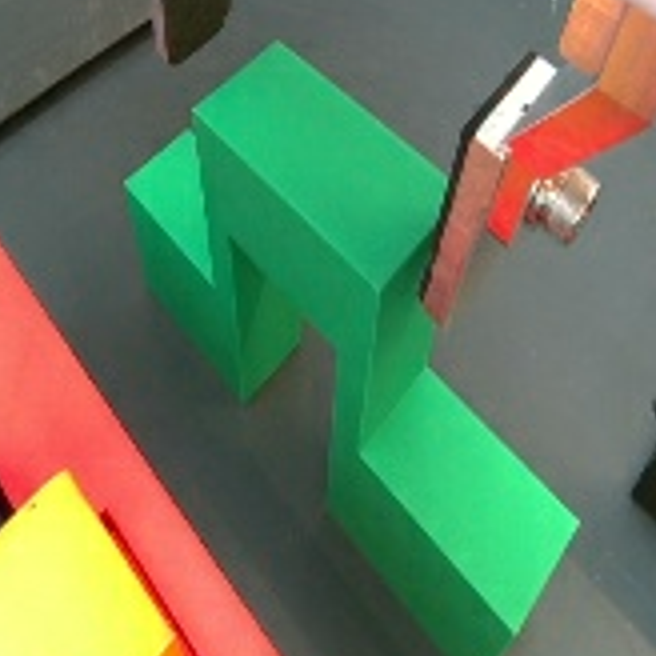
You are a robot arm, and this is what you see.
Estimate depth: the surface at (66, 634). A rough figure will do.
5 in
Depth to the surface at (626, 434), please. A rough figure will do.
9 in
Depth estimate for the surface at (358, 282), please. A rough figure will do.
5 in
Distance from camera: which is greater, the surface at (210, 434) or the surface at (414, 122)?
The surface at (414, 122)
Camera distance of the surface at (642, 142)? A rough figure will do.
12 in
Estimate the distance between the camera and the surface at (522, 166). A rough figure will do.
4 in
How far would I have to move to get from the surface at (358, 282) to the surface at (66, 634) in a straight line? A rough figure will do.
3 in
